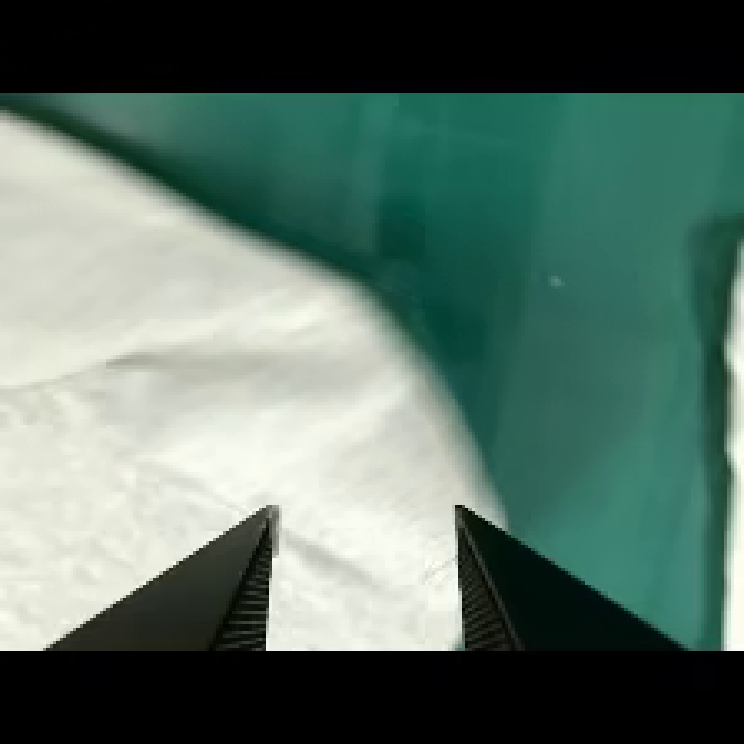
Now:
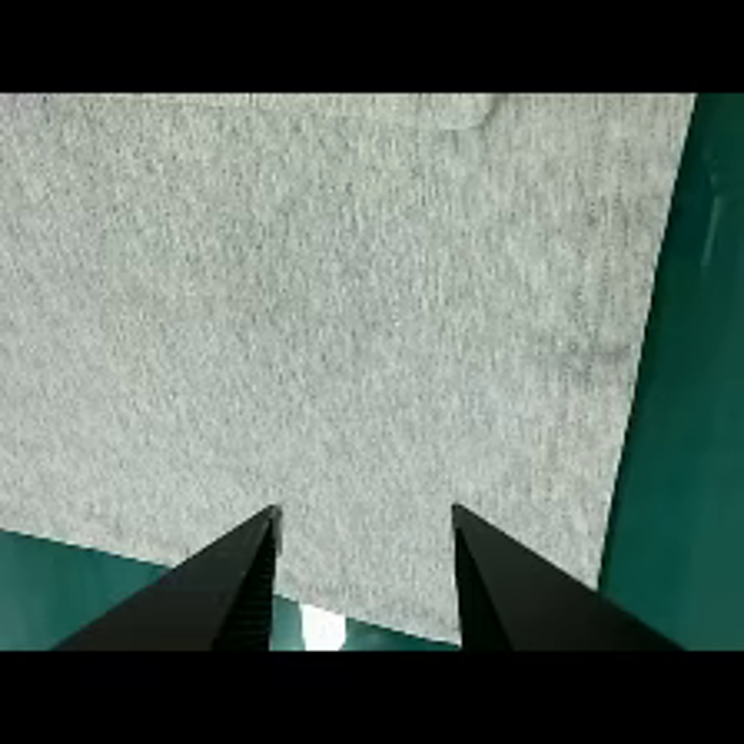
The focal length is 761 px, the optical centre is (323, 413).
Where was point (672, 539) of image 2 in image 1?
out of view
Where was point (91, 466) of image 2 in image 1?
out of view
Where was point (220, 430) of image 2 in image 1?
out of view
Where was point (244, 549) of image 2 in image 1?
on the gripper
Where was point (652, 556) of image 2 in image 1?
out of view
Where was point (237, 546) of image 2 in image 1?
on the gripper
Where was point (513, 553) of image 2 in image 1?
on the gripper
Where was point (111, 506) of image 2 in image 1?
out of view
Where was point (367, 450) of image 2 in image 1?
out of view
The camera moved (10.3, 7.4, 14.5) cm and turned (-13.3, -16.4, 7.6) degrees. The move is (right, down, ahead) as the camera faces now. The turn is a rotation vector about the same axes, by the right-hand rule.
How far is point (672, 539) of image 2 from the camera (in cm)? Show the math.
Same point in image 1: out of view, so can't triangulate
Estimated depth ≈ 27.1 cm
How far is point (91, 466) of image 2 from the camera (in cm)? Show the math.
Same point in image 1: out of view, so can't triangulate
Estimated depth ≈ 33.1 cm
